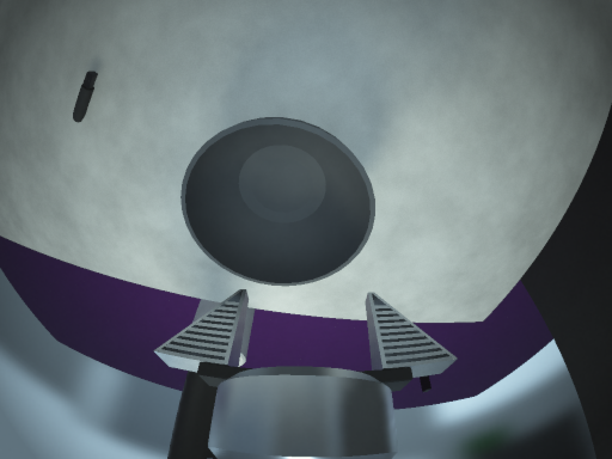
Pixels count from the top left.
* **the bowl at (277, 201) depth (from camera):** 18.9 cm
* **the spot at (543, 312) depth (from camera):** 33.2 cm
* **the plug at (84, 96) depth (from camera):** 12.6 cm
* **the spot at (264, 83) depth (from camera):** 14.2 cm
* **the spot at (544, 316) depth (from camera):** 32.7 cm
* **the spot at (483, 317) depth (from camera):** 29.5 cm
